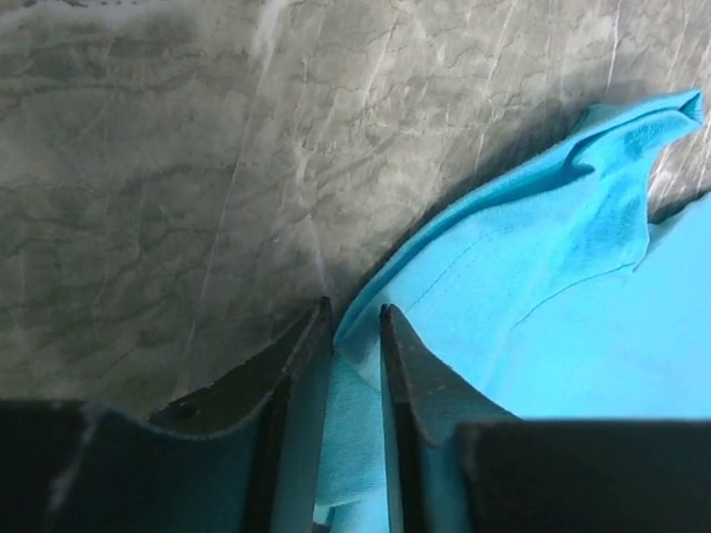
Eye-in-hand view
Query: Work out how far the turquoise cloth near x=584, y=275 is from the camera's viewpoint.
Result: 21.0cm
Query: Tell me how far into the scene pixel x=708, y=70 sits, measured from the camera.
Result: 23.4cm
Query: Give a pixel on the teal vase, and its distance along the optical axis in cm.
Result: Teal vase not found
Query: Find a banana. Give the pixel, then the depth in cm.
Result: No banana in view
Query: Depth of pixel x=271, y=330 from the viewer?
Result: 14.6cm
